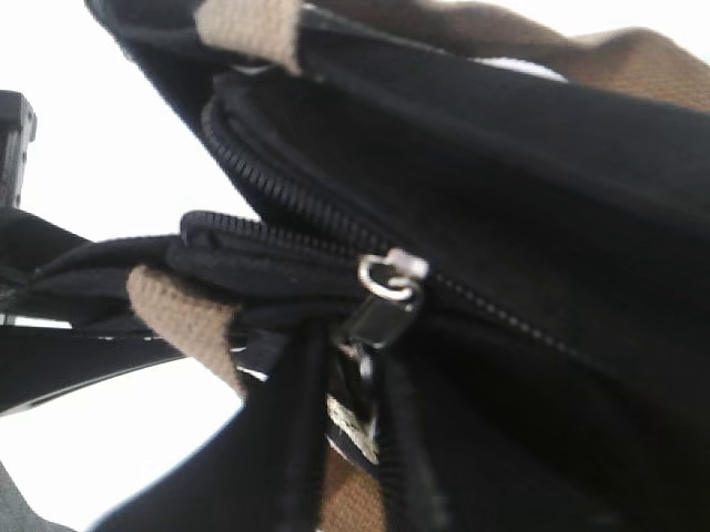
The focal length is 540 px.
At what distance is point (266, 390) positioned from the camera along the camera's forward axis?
0.09 metres

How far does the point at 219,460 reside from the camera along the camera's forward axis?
6.9cm

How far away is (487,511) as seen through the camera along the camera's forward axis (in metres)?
0.06

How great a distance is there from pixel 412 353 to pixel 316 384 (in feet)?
0.07

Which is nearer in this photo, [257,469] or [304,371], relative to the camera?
[257,469]

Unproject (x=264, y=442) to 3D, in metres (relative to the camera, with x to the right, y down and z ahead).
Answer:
(-0.012, 0.026, 0.073)

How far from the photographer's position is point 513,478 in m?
0.07

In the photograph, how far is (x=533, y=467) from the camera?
6.8cm

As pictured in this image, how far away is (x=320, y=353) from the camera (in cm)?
9.9

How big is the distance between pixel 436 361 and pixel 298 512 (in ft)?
0.14

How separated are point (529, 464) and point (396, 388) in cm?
2.6

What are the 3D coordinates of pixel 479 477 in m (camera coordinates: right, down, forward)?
(0.014, 0.027, 0.065)

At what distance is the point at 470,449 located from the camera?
0.07 m

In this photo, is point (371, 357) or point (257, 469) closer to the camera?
point (257, 469)

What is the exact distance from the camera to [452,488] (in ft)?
0.20

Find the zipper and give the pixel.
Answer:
[334,249]
